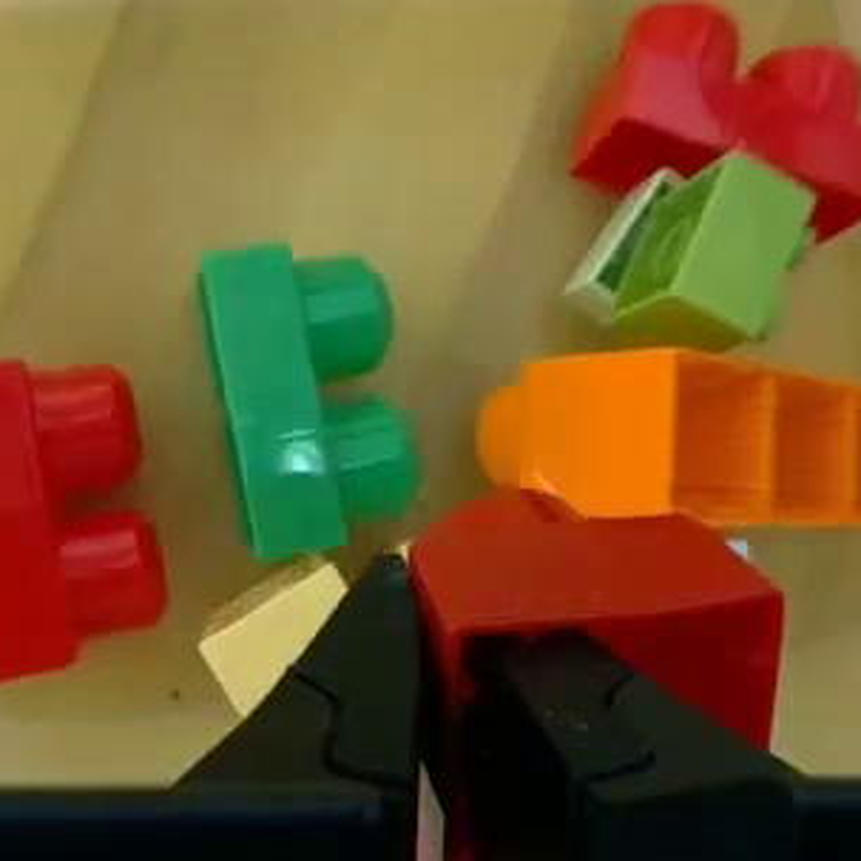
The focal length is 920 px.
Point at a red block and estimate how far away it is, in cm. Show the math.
Location: (38, 433)
Edge pixels: (26, 371), (76, 654)
Size in the image = √((76 − 26)² + (654 − 371)²) = 287 px
Real size ≈ 5.9 cm
Distance from the camera = focal length × real size ÷ size in the image = 920 × 5.9 ÷ 287 = 18.9 cm
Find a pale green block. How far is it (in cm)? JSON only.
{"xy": [720, 245], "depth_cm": 17.9}
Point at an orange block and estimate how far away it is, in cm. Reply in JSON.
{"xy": [643, 433], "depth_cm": 17.3}
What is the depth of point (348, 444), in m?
0.20
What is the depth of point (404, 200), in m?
0.23
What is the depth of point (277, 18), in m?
0.23
